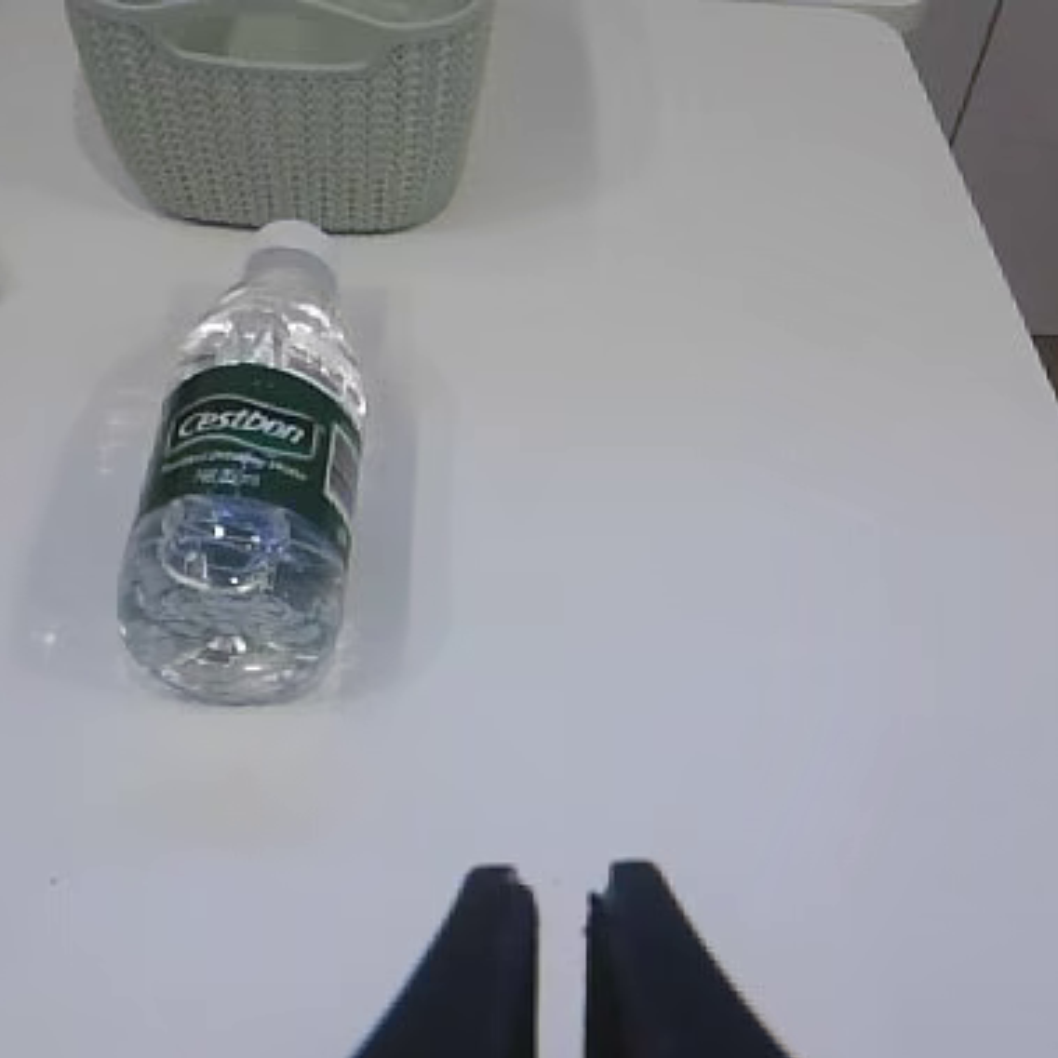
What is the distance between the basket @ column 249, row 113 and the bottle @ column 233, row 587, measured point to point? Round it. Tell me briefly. Around 21 centimetres.
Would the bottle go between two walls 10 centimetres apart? yes
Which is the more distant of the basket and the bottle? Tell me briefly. The basket.
